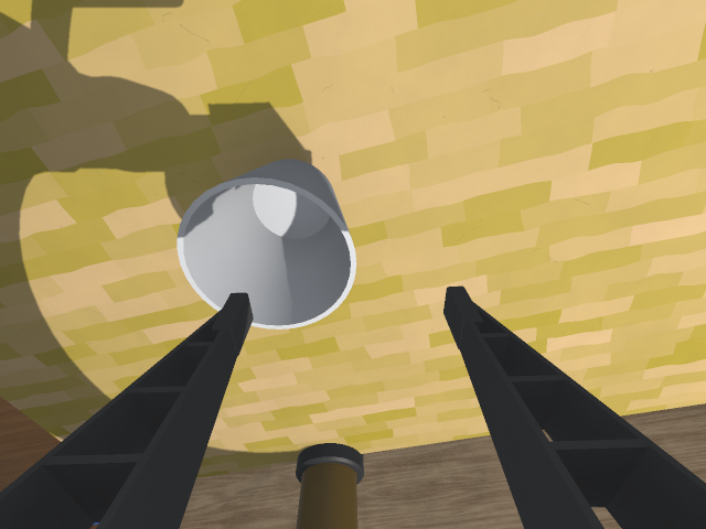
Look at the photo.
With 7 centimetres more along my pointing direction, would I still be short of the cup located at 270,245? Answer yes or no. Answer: yes
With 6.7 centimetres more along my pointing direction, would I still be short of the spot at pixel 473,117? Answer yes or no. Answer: yes
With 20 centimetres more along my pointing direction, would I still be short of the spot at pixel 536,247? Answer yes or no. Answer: no
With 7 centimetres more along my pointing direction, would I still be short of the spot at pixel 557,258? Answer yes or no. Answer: yes
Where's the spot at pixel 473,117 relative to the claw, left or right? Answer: right
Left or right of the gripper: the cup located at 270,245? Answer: left
